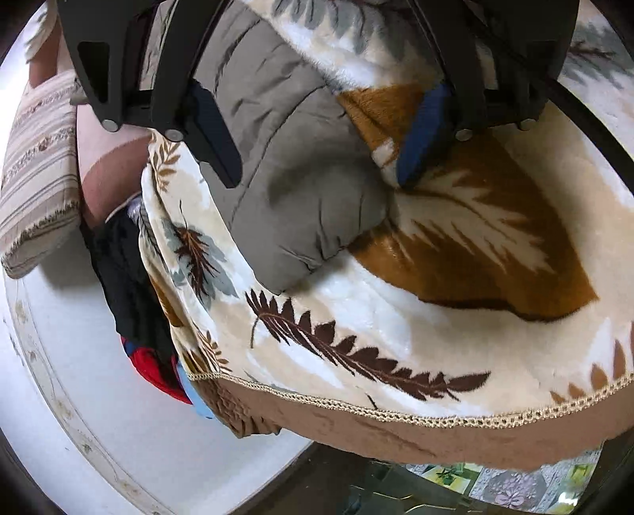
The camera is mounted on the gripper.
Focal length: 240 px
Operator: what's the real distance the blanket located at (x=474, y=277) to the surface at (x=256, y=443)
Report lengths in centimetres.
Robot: Approx. 81.6 centimetres
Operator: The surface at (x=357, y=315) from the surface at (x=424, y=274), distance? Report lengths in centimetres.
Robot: Approx. 5.8 centimetres
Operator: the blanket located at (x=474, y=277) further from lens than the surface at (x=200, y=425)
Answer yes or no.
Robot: No
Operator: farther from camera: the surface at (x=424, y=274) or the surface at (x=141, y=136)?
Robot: The surface at (x=141, y=136)
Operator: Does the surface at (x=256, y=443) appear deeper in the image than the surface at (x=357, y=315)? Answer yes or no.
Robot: Yes
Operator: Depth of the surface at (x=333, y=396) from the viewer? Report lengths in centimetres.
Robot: Approx. 20.7 centimetres
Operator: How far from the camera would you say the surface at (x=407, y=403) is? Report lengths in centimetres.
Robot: Approx. 15.0 centimetres
